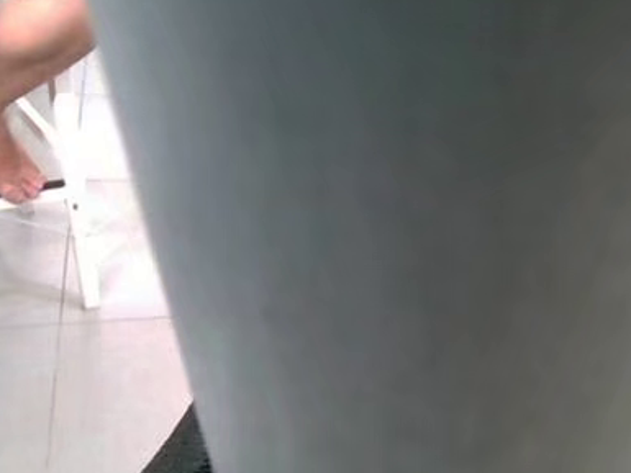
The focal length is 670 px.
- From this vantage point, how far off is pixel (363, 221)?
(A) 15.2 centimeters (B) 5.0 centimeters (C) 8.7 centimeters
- B
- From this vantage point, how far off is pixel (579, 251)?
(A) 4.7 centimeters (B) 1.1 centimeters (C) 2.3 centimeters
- A
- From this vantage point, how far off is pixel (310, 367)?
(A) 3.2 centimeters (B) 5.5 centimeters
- B
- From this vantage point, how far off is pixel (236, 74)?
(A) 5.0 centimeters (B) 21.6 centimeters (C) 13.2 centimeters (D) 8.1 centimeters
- A
